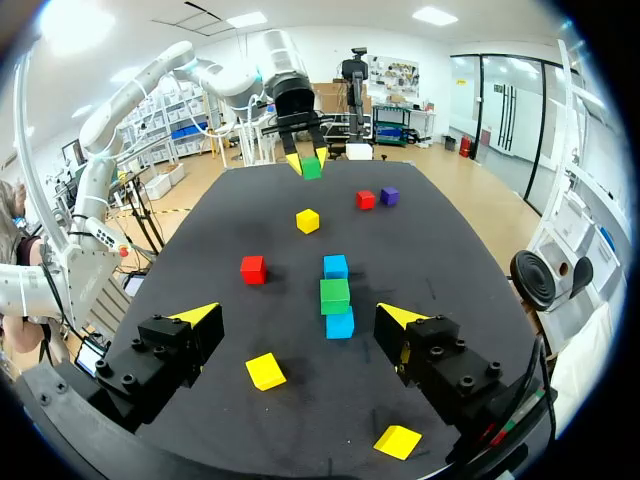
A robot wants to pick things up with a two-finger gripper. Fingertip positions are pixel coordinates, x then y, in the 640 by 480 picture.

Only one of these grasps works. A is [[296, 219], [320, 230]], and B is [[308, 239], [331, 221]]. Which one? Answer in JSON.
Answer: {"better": "A", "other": "slips"}

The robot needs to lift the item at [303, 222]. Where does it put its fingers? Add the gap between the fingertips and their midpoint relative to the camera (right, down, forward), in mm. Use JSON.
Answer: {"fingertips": [[292, 228], [320, 219]], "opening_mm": 59, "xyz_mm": [2, -16, 403]}

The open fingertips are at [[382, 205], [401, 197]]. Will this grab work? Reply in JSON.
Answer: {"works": true}

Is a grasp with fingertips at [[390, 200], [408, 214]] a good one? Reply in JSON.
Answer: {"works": false, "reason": "finger_hits_object"}

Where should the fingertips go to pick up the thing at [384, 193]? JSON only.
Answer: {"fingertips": [[376, 196], [402, 201]]}

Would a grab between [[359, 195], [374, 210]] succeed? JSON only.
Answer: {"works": true}

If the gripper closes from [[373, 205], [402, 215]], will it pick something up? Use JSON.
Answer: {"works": false, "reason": "finger_hits_object"}

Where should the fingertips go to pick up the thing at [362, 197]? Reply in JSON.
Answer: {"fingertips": [[350, 199], [378, 208]]}

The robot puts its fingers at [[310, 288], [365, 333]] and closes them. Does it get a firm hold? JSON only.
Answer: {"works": true}

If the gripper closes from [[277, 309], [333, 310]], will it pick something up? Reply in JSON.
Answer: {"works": false, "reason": "finger_hits_object"}

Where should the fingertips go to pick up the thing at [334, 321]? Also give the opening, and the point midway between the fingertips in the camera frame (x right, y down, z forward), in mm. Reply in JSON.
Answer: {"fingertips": [[311, 312], [361, 309]], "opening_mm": 58, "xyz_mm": [35, 90, 229]}

